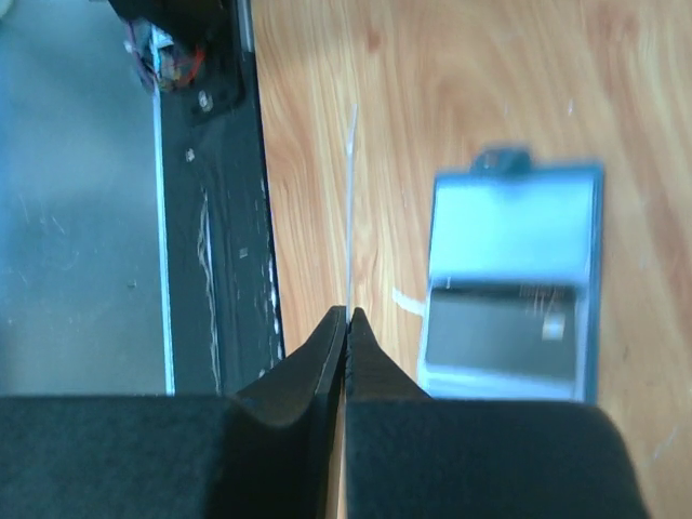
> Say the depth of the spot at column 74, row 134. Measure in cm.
around 55.1cm
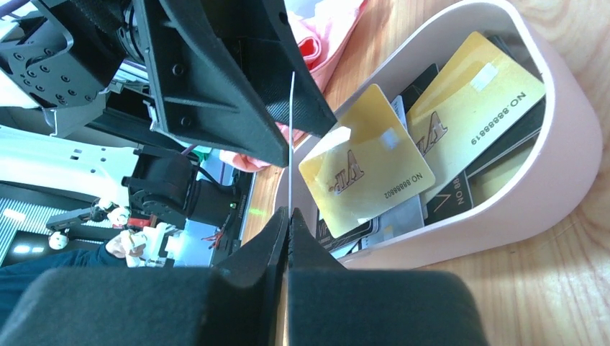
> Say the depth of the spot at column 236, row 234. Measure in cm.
around 43.9cm
